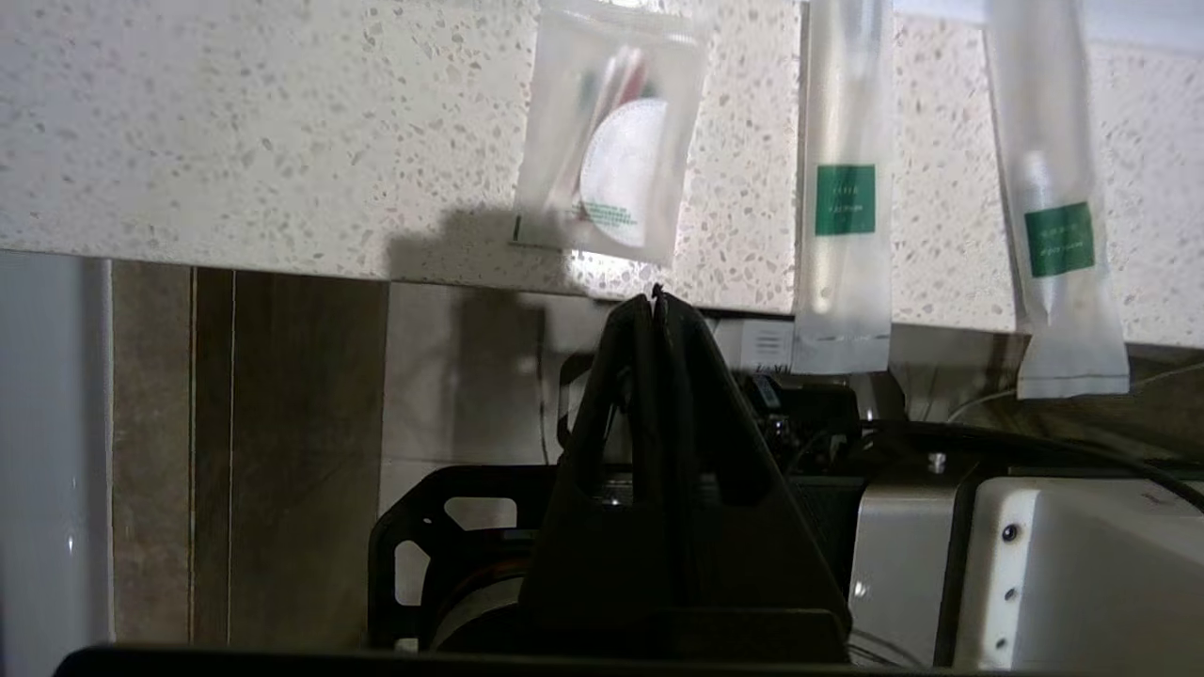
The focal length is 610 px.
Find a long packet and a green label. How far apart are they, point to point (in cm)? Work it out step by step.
Long packet: at (842, 274), depth ≈ 25.8 cm
Green label: at (1059, 238), depth ≈ 25.3 cm
Offset across the image ≈ 9.1 cm
Depth offset = 25.8 - 25.3 = 0.5 cm
Total distance = √(offset across the image² + depth offset²) = √(9.1² + 0.5²) = 9.1 cm
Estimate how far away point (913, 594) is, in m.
0.31
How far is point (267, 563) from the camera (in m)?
0.69
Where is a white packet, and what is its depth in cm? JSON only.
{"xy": [1076, 360], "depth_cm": 26.4}
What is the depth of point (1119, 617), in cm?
27.6
